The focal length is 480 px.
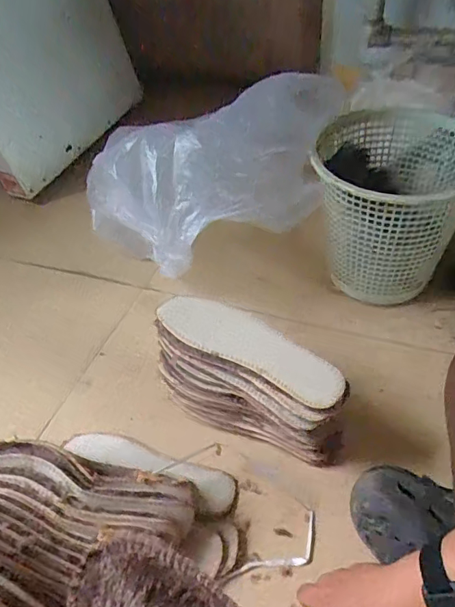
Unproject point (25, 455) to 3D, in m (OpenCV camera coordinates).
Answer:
(-0.224, 0.169, 0.532)

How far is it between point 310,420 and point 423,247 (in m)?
0.384

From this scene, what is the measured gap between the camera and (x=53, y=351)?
812 mm

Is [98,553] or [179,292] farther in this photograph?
[179,292]

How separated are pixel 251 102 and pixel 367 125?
0.236 metres

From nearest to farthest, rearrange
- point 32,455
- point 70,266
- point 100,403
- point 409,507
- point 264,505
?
point 409,507 < point 32,455 < point 264,505 < point 100,403 < point 70,266

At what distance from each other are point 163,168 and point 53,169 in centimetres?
56.6

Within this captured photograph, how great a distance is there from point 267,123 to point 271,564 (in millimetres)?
550

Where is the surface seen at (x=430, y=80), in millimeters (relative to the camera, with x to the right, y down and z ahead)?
(441, -486, 1044)

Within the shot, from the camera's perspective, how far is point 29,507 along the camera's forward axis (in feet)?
1.636

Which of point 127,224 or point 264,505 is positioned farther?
point 127,224

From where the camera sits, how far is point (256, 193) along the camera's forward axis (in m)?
0.691

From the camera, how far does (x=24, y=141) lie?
1.058m

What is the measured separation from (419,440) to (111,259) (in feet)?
2.008

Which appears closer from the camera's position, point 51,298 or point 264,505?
point 264,505

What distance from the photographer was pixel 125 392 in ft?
2.354

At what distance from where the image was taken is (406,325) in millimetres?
775

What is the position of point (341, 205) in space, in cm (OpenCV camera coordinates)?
(16.2, -13.8, 67.6)

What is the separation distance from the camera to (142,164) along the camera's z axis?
68.9cm

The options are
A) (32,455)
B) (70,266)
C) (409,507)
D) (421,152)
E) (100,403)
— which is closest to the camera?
(409,507)

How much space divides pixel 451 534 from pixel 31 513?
1.321 ft

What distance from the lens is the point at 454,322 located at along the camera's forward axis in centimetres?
77.0

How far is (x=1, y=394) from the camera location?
0.779 meters
